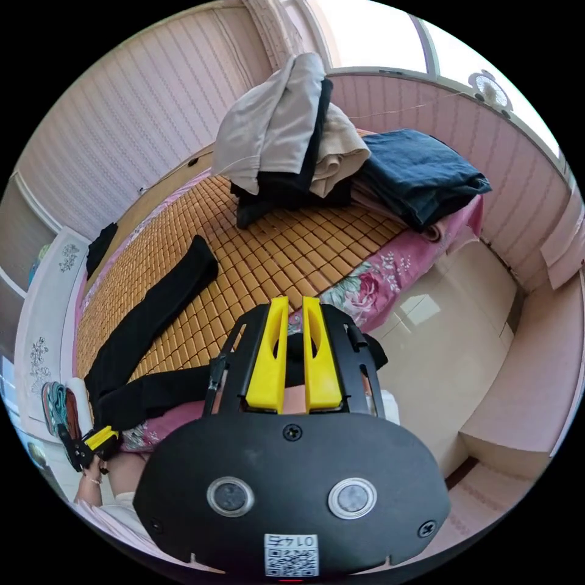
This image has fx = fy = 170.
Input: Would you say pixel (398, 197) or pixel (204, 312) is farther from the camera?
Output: Pixel (204, 312)
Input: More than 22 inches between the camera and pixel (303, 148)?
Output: No
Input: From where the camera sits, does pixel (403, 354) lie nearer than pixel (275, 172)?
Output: No
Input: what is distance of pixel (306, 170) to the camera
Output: 13.0 inches
